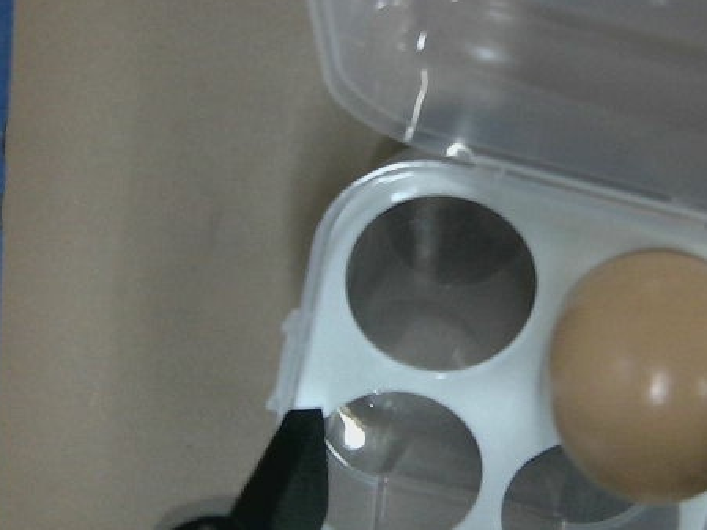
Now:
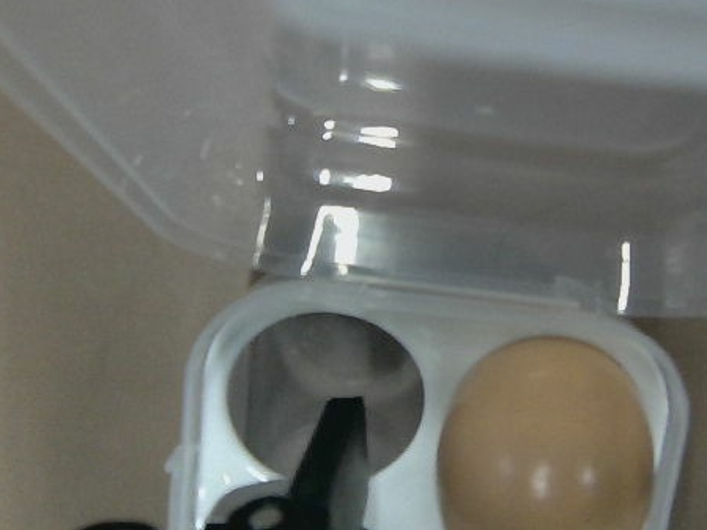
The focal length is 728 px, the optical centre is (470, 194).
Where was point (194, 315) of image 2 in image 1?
[310, 193]
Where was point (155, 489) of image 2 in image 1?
[251, 358]
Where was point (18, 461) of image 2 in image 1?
[122, 314]
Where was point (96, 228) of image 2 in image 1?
[226, 95]
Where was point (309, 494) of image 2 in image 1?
on the gripper
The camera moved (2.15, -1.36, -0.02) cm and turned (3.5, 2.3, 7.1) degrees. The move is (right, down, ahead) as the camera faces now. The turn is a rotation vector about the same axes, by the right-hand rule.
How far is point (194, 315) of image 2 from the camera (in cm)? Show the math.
In image 1: (310, 193)
Lens distortion: small
Without the rotation = (310, 193) rotated by (-3.5, -2.3, -7.1) degrees = (283, 259)
Shift in x = 283 - 194 = 89 px
Pixels from centre = 283 - 470 = -187 px
Depth = (focal length * move right - pixels from centre * move ahead) / shift = (728 * 2.15 - (-187) * (-0.02)) / 89 = (1565.2 - 3.74) / 89 = 1561.46 / 89 = 17.5 cm
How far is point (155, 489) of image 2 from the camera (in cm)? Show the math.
In image 1: (251, 358)
Lens distortion: small
Without the rotation = (251, 358) rotated by (-3.5, -2.3, -7.1) degrees = (240, 436)
Shift in x = 240 - 155 = 85 px
Pixels from centre = 240 - 470 = -230 px
Depth = (focal length * move right - pixels from centre * move ahead) / shift = (728 * 2.15 - (-230) * (-0.02)) / 85 = (1565.2 - 4.6) / 85 = 1560.6 / 85 = 18.4 cm
